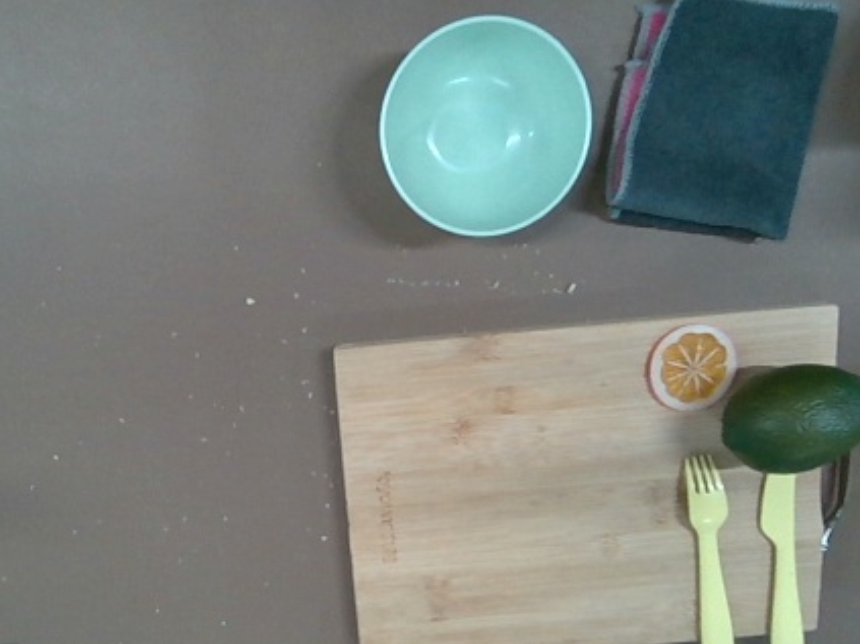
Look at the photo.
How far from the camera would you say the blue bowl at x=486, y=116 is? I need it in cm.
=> 48.0 centimetres or so.
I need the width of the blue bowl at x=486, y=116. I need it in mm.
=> Around 117 millimetres across.
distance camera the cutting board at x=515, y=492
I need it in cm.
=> 53.6 centimetres.
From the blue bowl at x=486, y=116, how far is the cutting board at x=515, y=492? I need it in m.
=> I'd say 0.246 metres.
